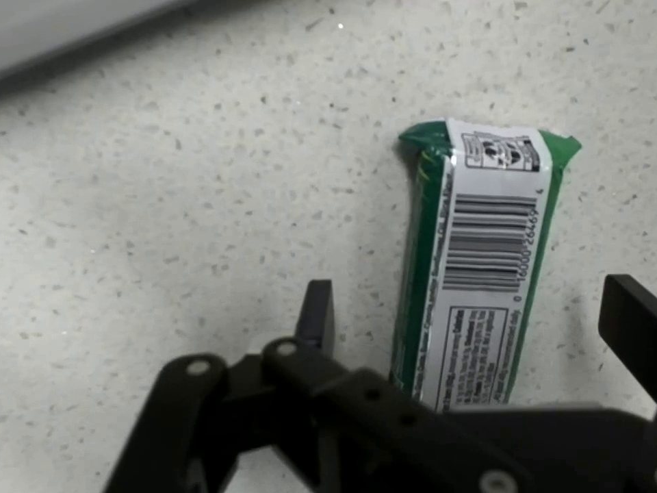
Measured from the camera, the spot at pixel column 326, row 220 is 17 cm away.
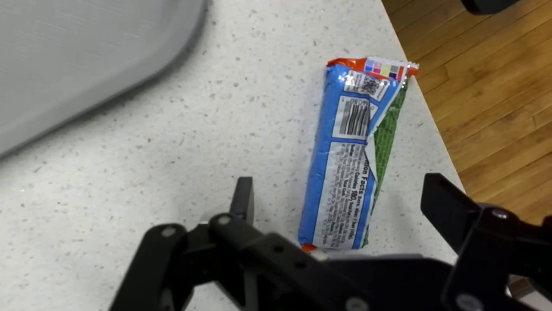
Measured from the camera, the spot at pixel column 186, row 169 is 20 cm away.
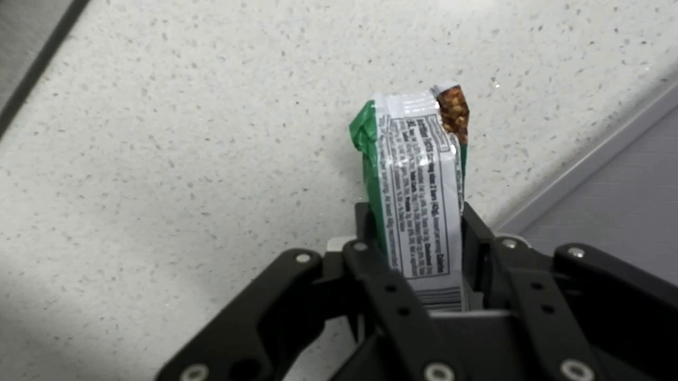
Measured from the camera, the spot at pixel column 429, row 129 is 15 cm away.
